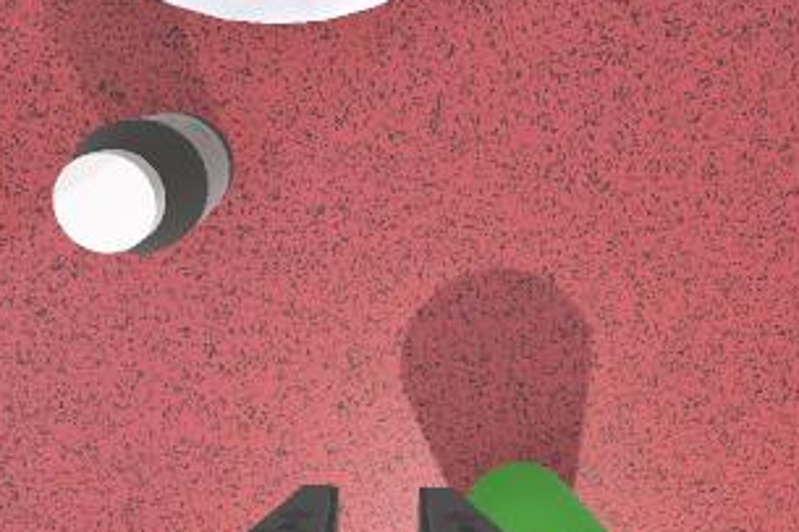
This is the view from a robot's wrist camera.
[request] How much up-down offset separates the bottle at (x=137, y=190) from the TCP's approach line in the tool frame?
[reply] 0.032 meters up.
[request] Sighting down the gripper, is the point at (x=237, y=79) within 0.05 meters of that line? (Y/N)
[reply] N.
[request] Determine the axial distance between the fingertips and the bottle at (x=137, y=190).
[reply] 0.127 meters.
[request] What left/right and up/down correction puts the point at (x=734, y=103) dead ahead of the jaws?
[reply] 0.159 meters right / 0.056 meters up.
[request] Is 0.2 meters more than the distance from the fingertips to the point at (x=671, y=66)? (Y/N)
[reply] N.
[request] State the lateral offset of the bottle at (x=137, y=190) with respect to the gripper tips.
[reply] 0.073 meters left.
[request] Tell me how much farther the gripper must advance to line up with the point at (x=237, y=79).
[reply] 0.242 meters.
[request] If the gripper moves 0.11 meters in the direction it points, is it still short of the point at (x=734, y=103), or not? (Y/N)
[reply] Y.
